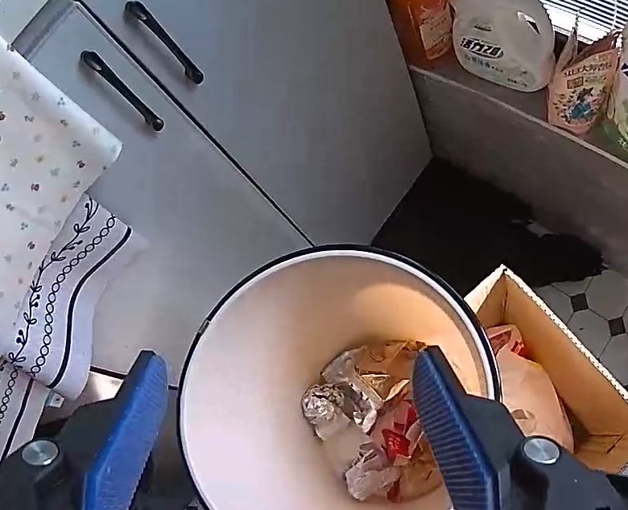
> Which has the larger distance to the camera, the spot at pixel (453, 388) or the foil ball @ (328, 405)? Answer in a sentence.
The foil ball @ (328, 405), it's more distant.
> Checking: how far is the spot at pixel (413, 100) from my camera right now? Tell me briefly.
85.3 centimetres from the camera.
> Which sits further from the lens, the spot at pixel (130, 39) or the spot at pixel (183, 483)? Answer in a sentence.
The spot at pixel (183, 483) lies farther out.
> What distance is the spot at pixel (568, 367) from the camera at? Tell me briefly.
About 58.6 centimetres.
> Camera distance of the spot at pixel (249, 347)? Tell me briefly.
About 42.9 centimetres.
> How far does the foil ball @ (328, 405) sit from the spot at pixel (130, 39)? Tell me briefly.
Looks like 43.1 centimetres.
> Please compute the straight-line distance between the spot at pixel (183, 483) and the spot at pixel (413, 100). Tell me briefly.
About 91.1 centimetres, straight-line.
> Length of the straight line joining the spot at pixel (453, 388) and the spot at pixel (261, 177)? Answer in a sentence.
That's roughly 58.2 centimetres.
